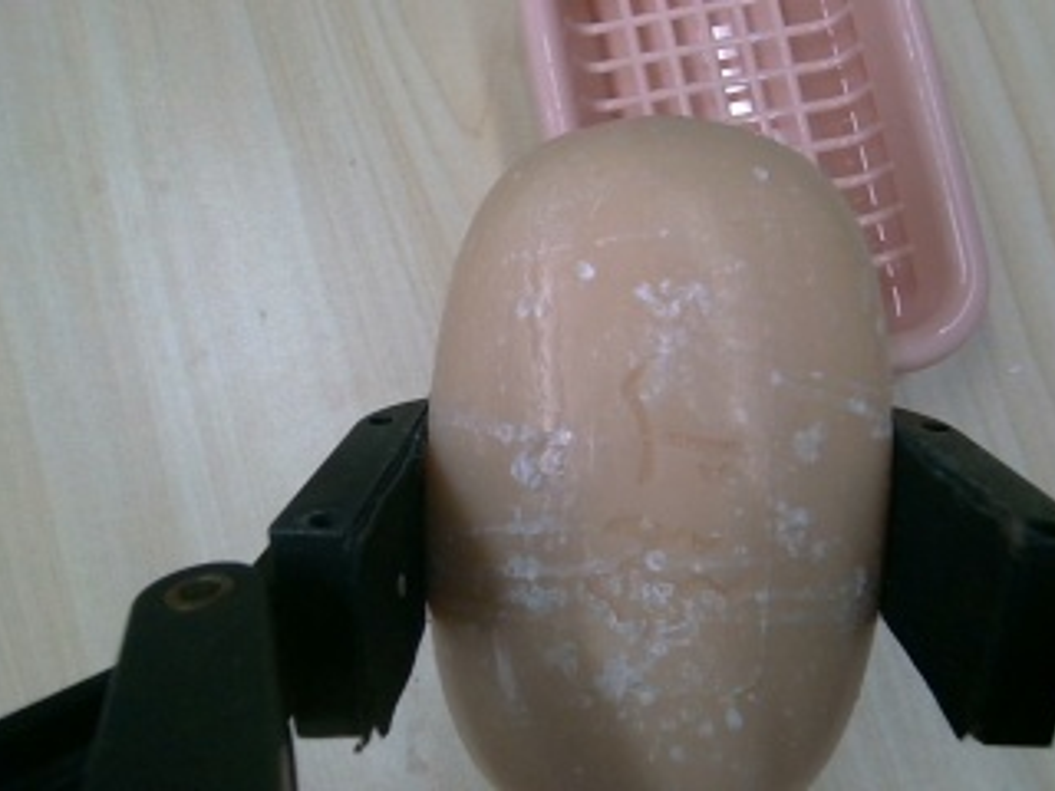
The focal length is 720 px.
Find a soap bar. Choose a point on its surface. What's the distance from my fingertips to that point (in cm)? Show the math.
Where the fingertips would meet: pixel (632, 436), depth ≈ 11.2 cm
Soap bar: pixel (661, 426), depth ≈ 7.0 cm
Ahead = object depth − fingertip depth = 7.0 − 11.2 = -4.2 cm
Right of the fingertips ≈ -0.1 cm
Down from the fingertips ≈ -0.3 cm
Straight-line distance = √(ahead² + right² + down²) = √((-4.2)² + (-0.1)² + (-0.3)²) = 4.2 cm
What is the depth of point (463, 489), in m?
0.076
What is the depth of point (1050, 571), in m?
0.065
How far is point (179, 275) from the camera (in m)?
0.184
